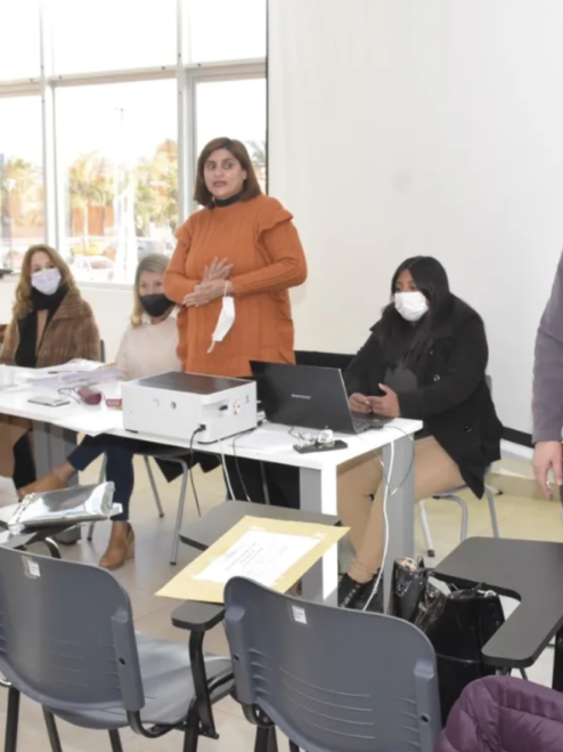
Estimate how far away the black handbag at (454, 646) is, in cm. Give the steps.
Endpoints: (393, 563), (457, 699)
True size: about 28.9 cm
Size in pixels = sqrt((457 - 393)^2 + (699 - 563)^2) = 150 px
Focal length: about 950 px
Depth = focal length * true size / size in pixels = 950 * 28.9 / 150 = 183.0 cm
